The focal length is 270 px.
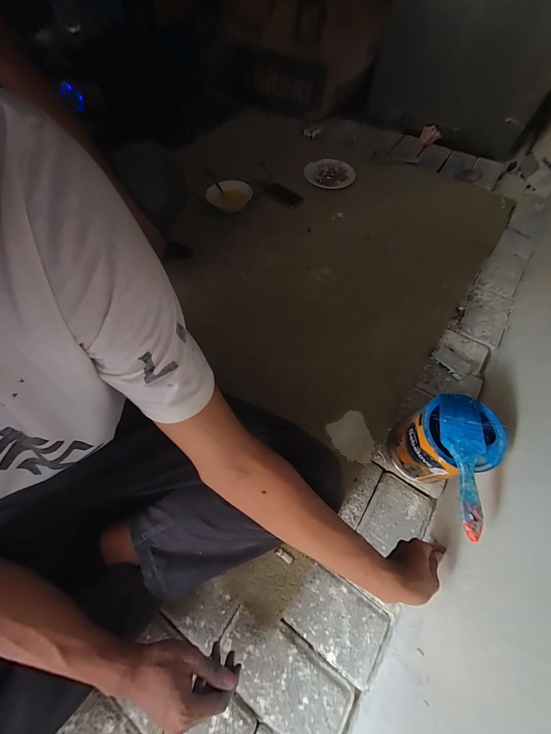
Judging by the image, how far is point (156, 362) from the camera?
0.200 metres

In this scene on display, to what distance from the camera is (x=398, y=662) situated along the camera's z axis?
1.287 feet

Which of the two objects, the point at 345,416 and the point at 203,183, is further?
the point at 203,183

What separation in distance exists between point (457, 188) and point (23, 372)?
141.5 centimetres

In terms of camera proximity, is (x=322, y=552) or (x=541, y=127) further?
(x=541, y=127)

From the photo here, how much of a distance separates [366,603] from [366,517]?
130mm

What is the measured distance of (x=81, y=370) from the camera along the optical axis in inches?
7.59

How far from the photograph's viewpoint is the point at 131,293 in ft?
0.529

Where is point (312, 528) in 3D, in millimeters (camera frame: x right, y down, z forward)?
(44, 192, 319)

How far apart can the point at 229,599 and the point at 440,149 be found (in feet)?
5.615

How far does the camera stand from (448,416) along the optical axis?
1.423 feet

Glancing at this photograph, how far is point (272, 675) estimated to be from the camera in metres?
0.417

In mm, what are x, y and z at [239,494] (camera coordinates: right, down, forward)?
(-41, 145, 304)

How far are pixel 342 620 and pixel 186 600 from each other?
10.47 inches

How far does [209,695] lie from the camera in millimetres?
338

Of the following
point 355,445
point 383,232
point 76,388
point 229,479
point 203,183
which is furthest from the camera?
point 203,183

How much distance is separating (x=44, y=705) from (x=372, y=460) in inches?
23.01

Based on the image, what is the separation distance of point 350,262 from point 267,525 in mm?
860

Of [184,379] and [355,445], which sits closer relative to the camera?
[184,379]

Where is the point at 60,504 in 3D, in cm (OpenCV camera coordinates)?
(-32.4, 20.8, 40.4)

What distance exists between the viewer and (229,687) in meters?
0.345

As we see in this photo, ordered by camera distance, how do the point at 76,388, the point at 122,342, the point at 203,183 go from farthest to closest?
the point at 203,183 → the point at 76,388 → the point at 122,342

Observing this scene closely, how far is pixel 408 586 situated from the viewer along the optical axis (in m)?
0.343
